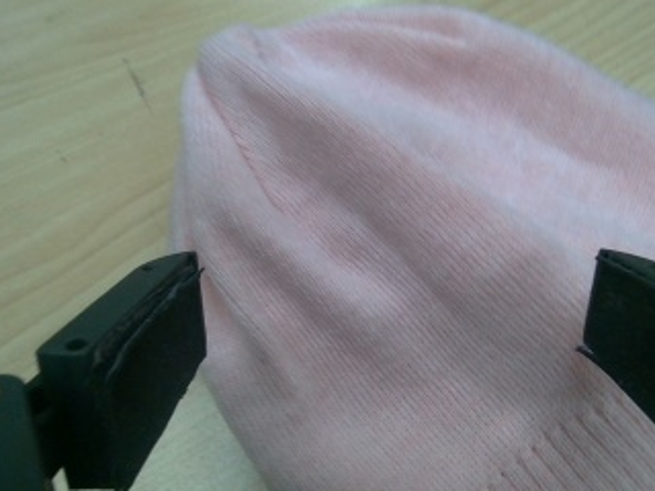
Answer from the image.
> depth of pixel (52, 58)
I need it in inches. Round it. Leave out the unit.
9
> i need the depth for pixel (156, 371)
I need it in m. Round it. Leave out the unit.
0.08
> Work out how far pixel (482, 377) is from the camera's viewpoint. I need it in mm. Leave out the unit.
122
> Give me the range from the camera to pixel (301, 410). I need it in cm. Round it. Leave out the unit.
12
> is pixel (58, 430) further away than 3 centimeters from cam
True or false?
True.
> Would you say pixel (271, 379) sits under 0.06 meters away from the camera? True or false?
False.
